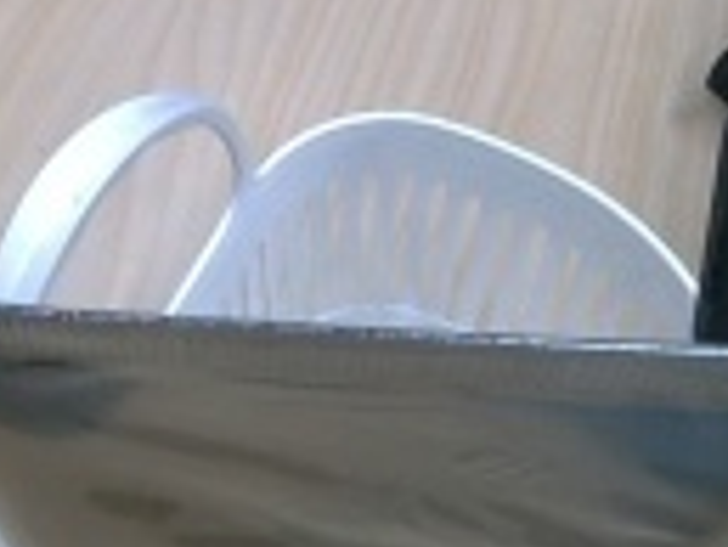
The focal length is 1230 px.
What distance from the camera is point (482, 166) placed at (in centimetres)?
26.4

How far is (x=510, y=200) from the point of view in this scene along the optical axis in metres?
0.268

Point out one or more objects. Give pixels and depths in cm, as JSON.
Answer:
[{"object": "flat silver foil pouch", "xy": [369, 527], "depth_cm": 7.6}]

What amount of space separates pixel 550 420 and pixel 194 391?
2.0 centimetres

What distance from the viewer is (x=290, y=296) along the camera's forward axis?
0.975 ft

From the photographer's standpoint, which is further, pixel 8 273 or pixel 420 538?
pixel 8 273

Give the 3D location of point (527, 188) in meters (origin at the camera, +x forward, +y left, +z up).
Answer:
(0.263, -0.034, 0.018)

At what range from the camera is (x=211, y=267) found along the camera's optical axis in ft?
0.798

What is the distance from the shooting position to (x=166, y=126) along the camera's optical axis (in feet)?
0.649

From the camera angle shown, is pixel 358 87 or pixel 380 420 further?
pixel 358 87

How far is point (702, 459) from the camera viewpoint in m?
0.074

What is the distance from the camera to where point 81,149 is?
0.611ft

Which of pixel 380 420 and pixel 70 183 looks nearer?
pixel 380 420

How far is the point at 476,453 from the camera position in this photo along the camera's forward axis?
0.236 ft

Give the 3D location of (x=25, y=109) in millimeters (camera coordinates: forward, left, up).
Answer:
(390, 111, 53)

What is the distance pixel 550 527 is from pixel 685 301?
174mm

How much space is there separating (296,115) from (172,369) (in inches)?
13.00

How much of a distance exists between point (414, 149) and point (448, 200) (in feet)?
0.057
